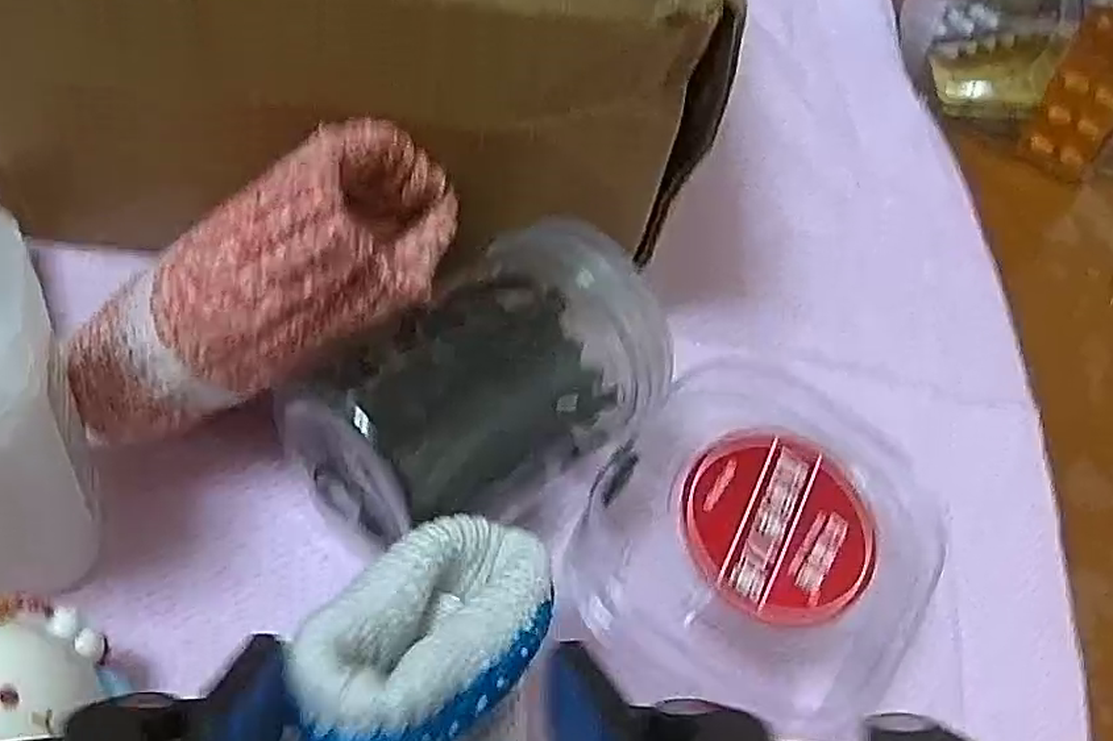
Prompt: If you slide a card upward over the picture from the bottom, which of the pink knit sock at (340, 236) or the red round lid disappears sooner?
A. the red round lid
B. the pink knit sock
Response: A

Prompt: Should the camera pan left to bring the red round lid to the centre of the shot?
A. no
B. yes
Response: A

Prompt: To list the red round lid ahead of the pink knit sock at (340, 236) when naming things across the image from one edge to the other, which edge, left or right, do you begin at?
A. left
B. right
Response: B

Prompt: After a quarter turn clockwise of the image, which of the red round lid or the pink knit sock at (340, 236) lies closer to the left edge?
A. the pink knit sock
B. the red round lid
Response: B

